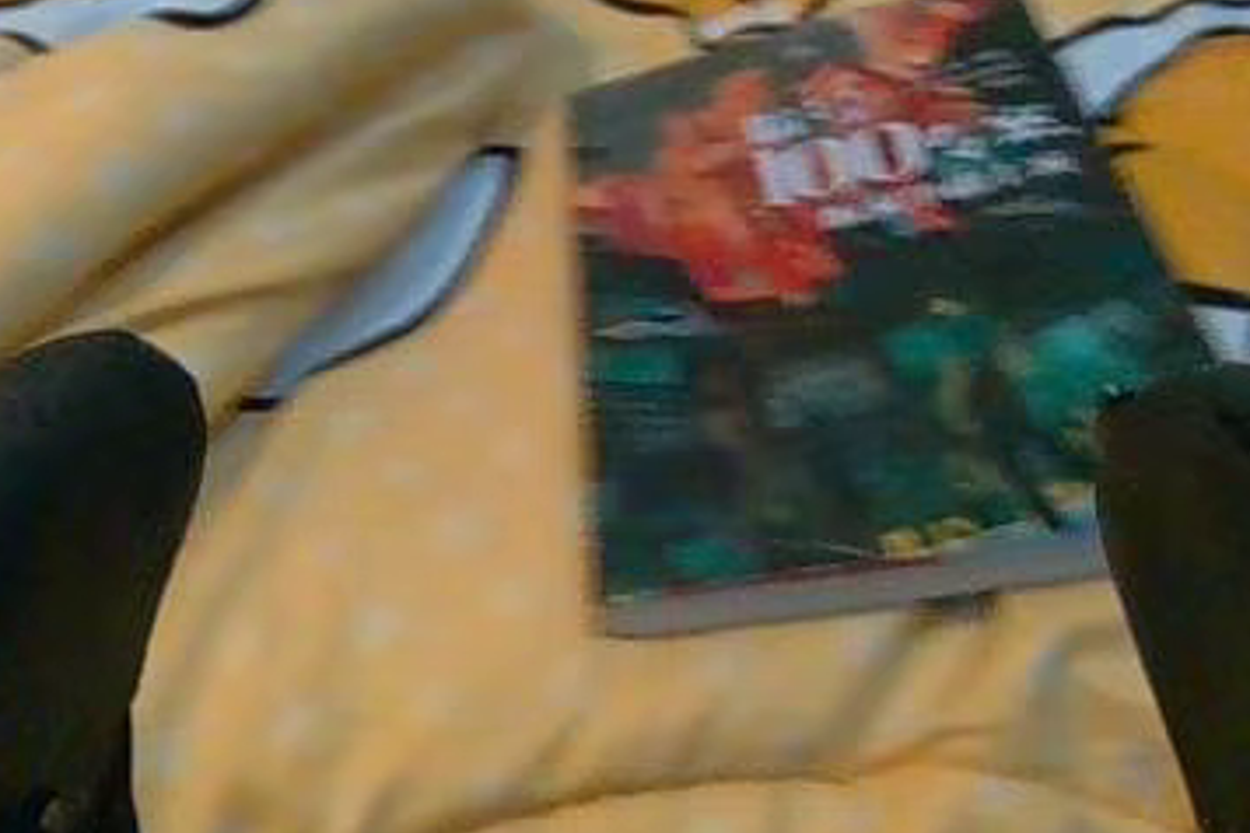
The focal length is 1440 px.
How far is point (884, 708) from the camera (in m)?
0.29
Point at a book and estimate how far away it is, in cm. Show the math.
Position in the image: (856, 299)
Edge pixels: (582, 352), (1156, 258)
Apparent size = √((1156 - 582)² + (352 - 258)²) = 582 px
Actual size ≈ 14.0 cm
Depth = focal length · actual size / apparent size = 1440 · 14.0 / 582 = 34.6 cm
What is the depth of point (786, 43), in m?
0.44
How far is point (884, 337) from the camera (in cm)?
34.1
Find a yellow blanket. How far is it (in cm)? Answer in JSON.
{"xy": [456, 806], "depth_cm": 29.6}
